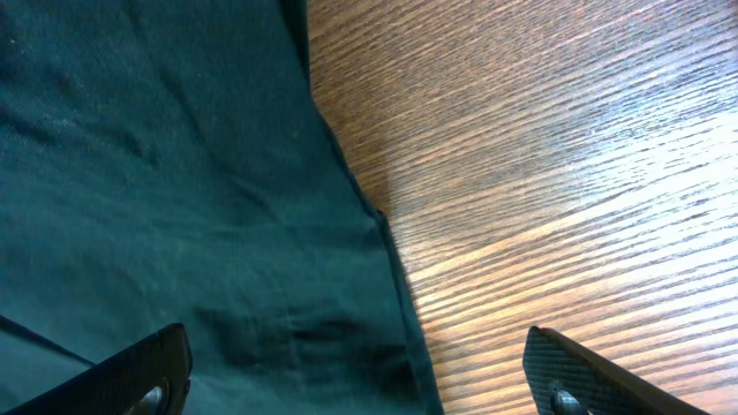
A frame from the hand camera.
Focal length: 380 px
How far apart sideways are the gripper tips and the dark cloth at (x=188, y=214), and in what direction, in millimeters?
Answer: 68 to the left
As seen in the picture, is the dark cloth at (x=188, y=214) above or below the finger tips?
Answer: above
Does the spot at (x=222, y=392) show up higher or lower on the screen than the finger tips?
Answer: lower
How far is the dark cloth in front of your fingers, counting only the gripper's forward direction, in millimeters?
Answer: 57
